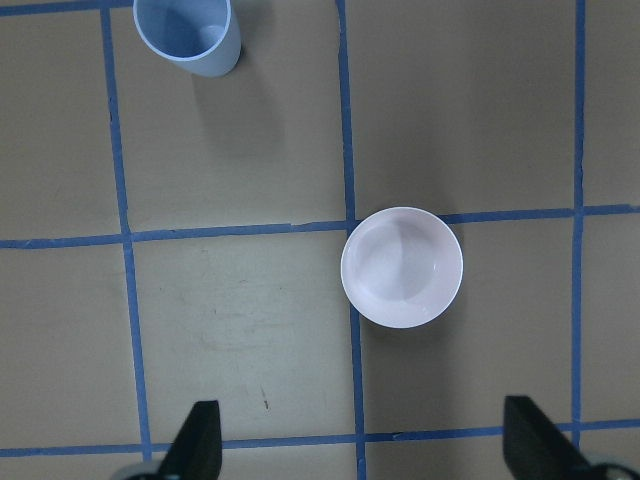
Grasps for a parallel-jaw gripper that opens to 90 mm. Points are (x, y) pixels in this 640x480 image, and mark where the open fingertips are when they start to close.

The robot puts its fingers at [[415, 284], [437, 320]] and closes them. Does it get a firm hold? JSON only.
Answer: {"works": true}

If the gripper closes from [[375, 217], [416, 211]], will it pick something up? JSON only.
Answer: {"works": false, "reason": "too_narrow"}

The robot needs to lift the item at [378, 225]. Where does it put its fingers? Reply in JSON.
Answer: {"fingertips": [[415, 276], [465, 291]]}

